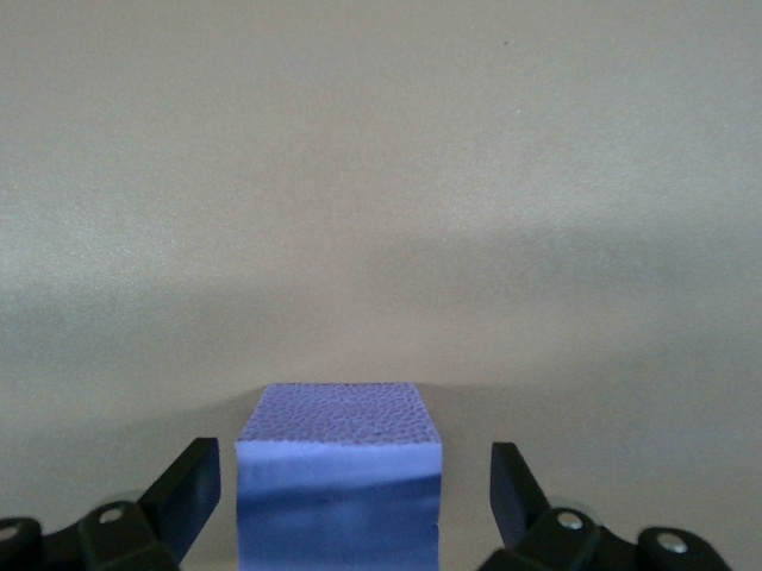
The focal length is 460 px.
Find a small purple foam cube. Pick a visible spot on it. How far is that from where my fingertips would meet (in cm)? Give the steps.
Where the fingertips would meet: pixel (355, 465), depth: about 16.4 cm
Small purple foam cube: pixel (339, 470), depth: about 12.7 cm
Forward = object depth - fingertip depth = 12.7 - 16.4 = -3.7 cm
Right of the fingertips: about -0.2 cm
Down from the fingertips: about -1.3 cm
Total distance = sqrt(forward^2 + right^2 + down^2) = sqrt((-3.7)^2 + (-0.2)^2 + (-1.3)^2) = 3.9 cm
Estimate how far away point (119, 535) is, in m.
0.096
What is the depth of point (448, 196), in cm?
18.4
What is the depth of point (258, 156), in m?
0.177
